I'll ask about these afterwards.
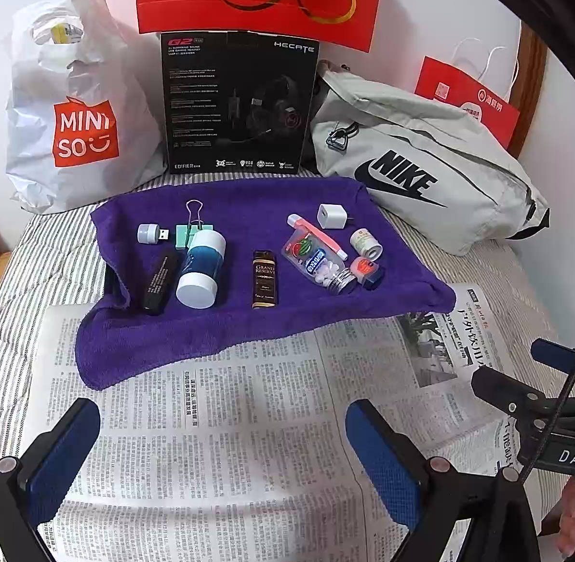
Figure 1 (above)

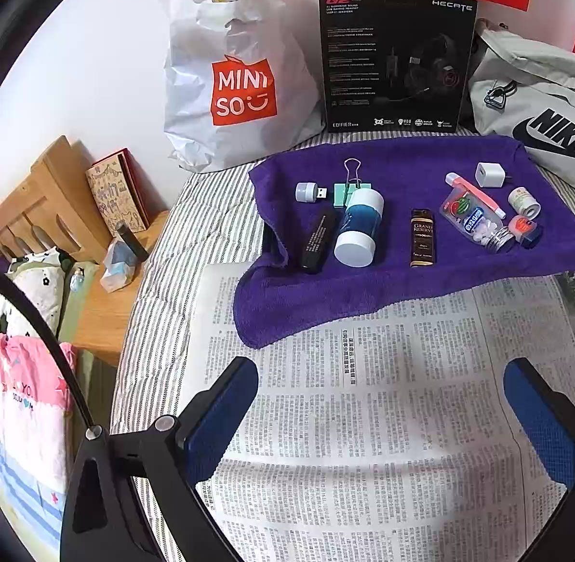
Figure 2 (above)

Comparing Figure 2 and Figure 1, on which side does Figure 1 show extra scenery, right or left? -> right
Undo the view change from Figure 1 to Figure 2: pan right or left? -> right
